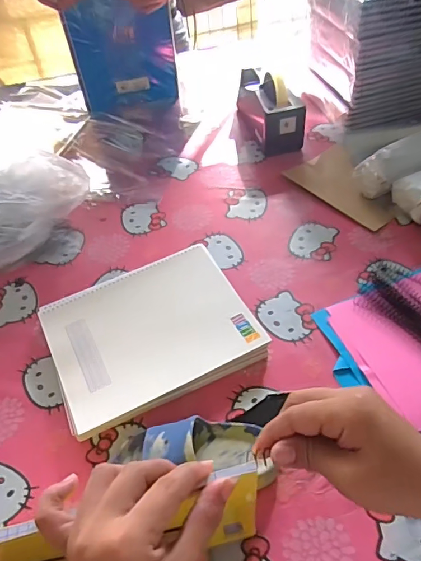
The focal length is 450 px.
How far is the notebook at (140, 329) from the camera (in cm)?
59.5
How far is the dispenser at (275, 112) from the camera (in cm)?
87.9
